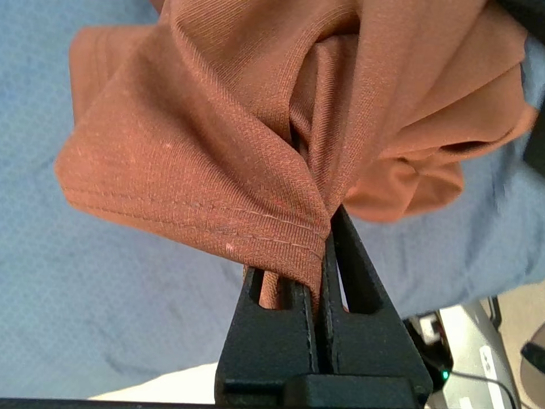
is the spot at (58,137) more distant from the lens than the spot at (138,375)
No
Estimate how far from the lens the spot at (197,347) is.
338 mm
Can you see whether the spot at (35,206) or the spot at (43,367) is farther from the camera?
The spot at (43,367)
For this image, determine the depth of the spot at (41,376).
335 mm
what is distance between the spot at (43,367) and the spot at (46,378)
13 mm
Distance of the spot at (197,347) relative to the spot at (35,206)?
182 mm
